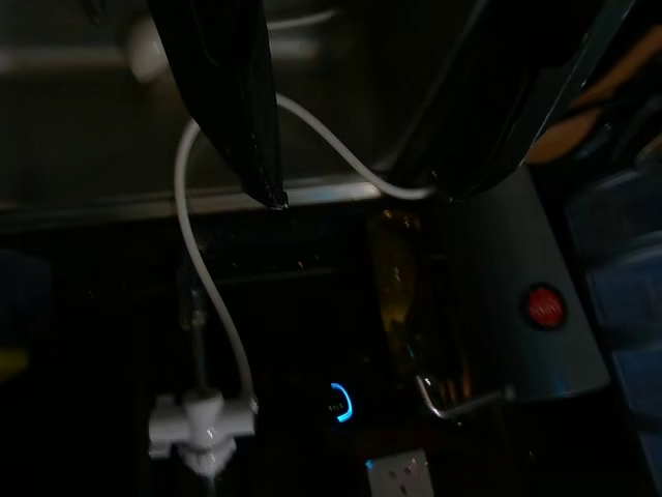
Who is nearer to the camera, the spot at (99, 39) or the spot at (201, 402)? the spot at (201, 402)
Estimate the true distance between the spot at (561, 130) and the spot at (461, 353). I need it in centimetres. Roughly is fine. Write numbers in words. twenty-five centimetres
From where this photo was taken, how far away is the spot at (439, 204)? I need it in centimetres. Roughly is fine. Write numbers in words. forty-eight centimetres
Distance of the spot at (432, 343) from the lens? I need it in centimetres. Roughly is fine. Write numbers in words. fifty-three centimetres
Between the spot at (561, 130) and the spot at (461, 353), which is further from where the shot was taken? the spot at (461, 353)
